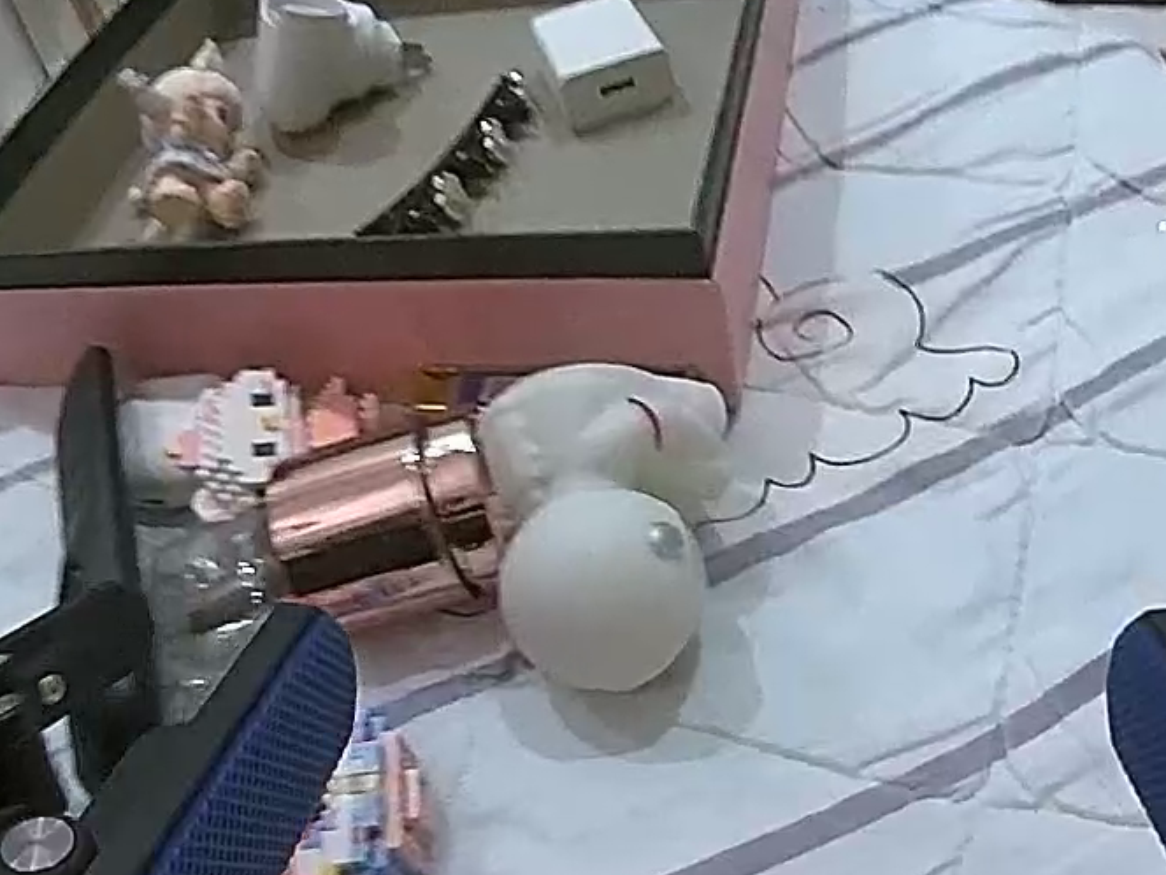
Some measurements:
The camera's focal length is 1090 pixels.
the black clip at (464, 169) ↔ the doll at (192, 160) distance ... 102 millimeters
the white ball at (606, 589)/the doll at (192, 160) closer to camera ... the white ball
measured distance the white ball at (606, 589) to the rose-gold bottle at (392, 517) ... 55 millimeters
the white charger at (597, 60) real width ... 42 millimeters
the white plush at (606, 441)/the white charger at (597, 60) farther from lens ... the white charger
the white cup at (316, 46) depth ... 375 millimeters
